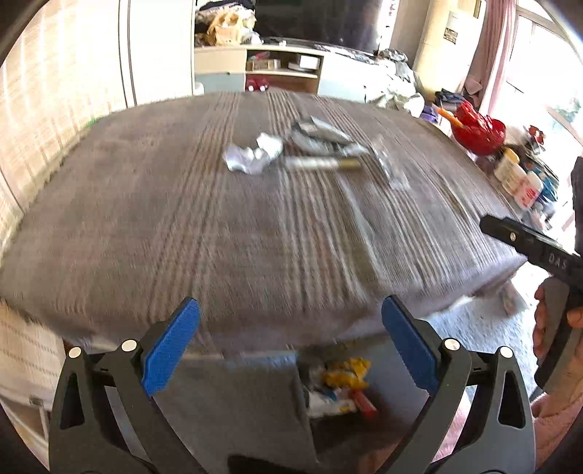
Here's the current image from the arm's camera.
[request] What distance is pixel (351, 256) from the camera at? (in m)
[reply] 0.198
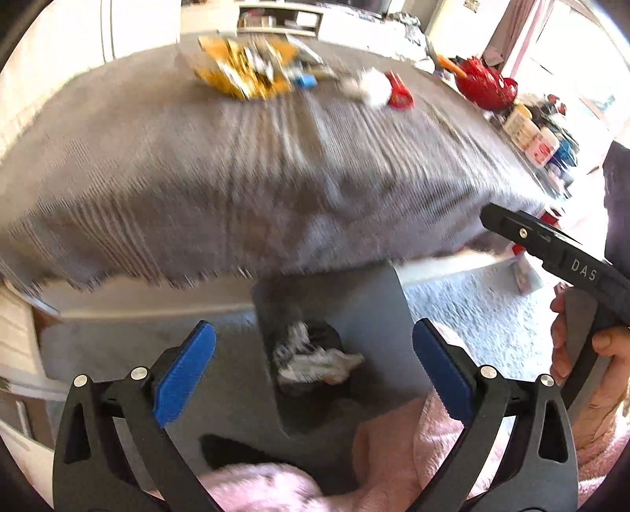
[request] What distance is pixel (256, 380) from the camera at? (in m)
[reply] 0.414
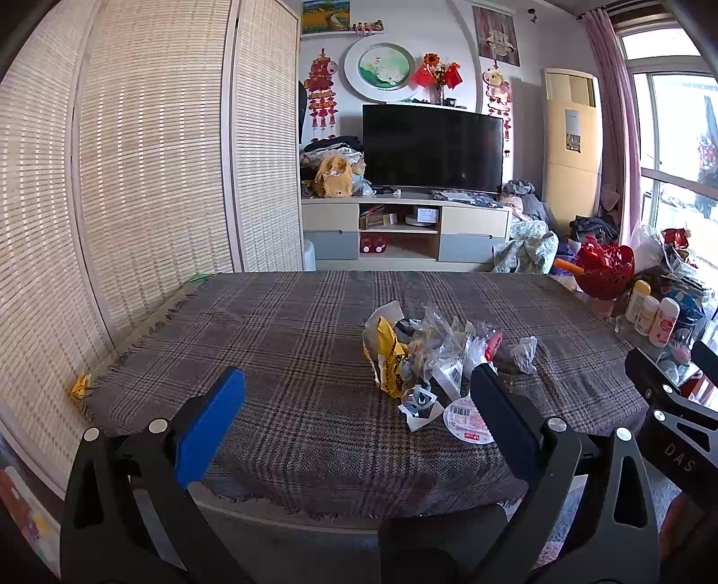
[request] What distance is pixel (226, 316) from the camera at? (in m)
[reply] 0.502
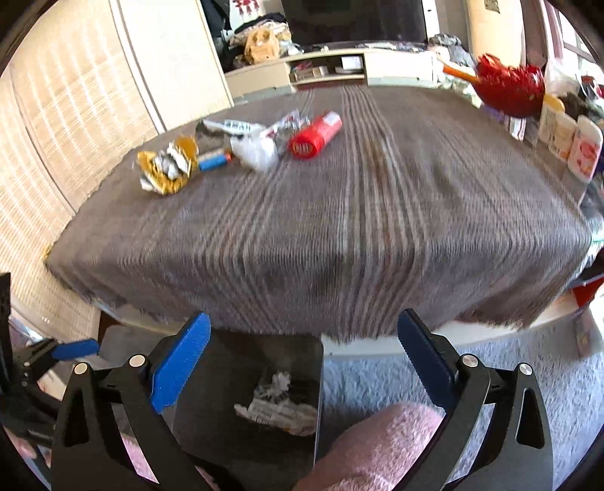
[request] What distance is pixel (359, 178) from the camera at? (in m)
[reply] 0.201
